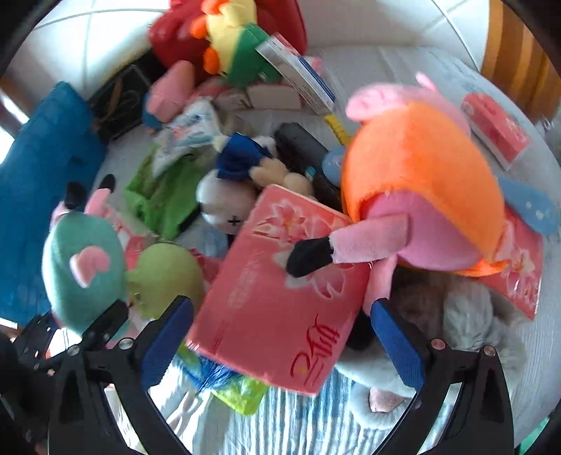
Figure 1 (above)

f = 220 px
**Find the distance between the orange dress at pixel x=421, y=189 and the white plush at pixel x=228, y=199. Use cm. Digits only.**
14.7

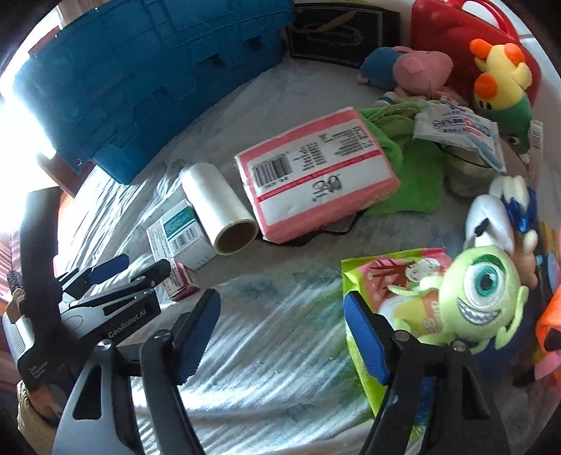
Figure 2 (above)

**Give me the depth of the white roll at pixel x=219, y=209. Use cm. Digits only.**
17.8

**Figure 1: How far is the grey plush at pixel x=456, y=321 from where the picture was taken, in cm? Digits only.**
9.5

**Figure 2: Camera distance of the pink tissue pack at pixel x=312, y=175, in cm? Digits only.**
15.2

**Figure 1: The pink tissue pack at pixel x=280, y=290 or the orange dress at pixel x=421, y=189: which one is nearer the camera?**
orange dress

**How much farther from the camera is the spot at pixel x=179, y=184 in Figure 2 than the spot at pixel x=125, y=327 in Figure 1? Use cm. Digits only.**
13.7

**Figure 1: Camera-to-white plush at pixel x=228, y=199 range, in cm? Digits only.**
17.8

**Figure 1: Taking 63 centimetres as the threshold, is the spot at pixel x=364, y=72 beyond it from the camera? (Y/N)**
N

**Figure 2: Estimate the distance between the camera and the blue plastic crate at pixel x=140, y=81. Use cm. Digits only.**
18.1

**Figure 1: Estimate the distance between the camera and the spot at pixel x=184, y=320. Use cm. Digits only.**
9.3

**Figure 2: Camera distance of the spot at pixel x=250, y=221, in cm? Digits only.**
18.0

